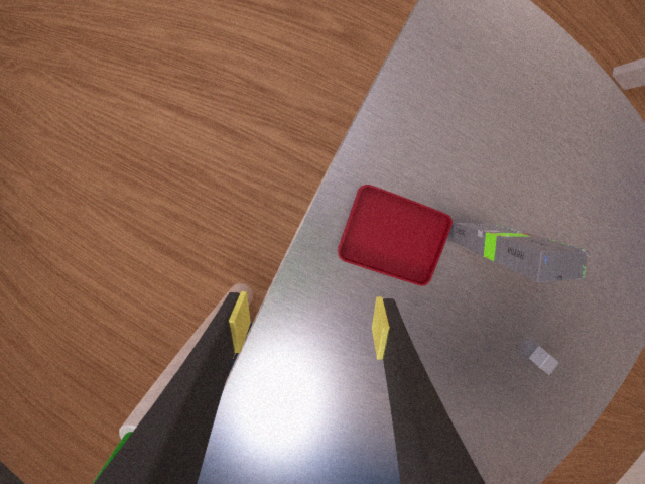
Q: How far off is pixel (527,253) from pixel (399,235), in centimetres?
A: 15.0
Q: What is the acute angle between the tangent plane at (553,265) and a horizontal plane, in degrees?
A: 0
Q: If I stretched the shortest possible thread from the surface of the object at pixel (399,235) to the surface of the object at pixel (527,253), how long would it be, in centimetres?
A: 0.7
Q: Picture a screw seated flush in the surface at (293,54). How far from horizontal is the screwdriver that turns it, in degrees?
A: 90
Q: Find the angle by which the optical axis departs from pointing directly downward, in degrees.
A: 11
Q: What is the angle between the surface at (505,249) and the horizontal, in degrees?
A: 90
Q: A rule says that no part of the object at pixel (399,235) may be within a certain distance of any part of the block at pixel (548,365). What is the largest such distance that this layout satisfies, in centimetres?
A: 22.6
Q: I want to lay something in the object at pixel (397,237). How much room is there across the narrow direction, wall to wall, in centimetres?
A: 7.9
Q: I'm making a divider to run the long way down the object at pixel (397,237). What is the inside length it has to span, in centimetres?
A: 10.4
